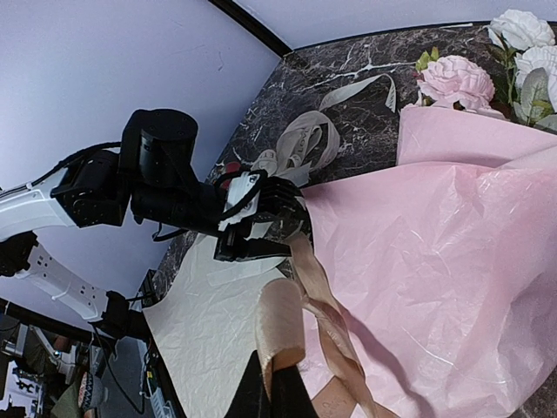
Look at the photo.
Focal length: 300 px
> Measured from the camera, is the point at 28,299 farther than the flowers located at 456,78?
Yes.
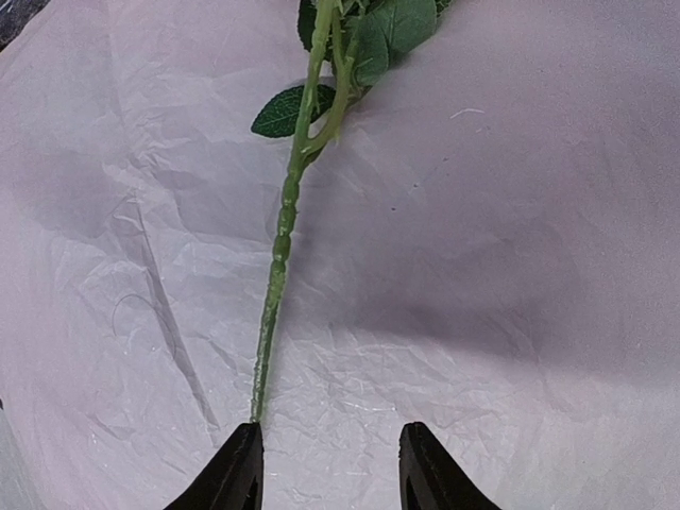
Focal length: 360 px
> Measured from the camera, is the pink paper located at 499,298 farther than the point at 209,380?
No.
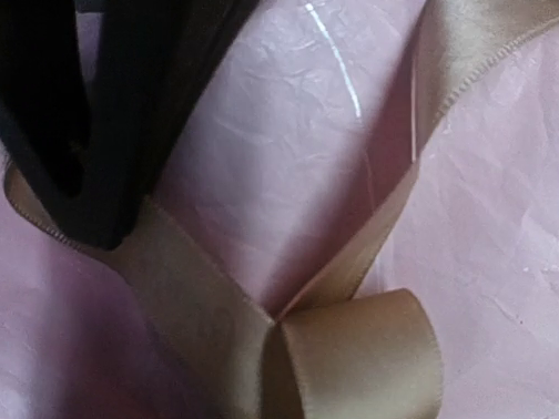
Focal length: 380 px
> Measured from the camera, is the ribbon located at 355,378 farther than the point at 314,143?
No.
